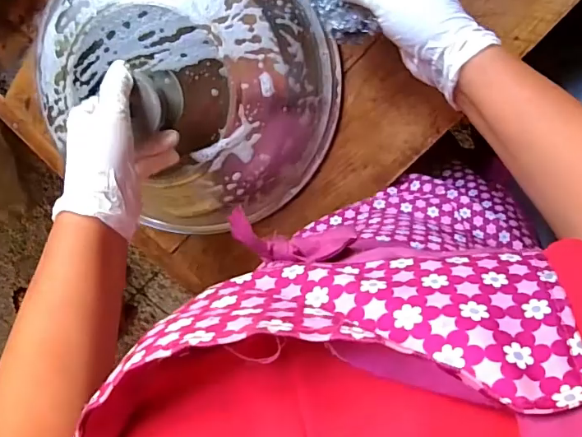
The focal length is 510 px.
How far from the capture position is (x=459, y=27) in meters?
0.301

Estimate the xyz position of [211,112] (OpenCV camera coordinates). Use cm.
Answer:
(-6.6, -8.9, 41.7)

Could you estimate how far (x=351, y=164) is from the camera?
19.44 inches

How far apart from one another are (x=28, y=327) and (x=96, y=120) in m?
0.159

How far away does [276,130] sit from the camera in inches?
17.15

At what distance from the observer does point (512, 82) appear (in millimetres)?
280

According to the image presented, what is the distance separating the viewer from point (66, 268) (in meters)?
0.300

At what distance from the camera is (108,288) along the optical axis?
324 mm

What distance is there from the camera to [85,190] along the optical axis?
0.322 metres

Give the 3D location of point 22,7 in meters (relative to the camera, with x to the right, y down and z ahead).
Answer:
(-0.300, -0.237, 0.478)

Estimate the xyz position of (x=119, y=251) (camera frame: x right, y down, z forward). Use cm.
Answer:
(-11.7, 2.3, 33.3)

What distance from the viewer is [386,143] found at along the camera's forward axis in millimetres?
479

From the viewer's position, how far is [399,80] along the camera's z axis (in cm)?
45.2
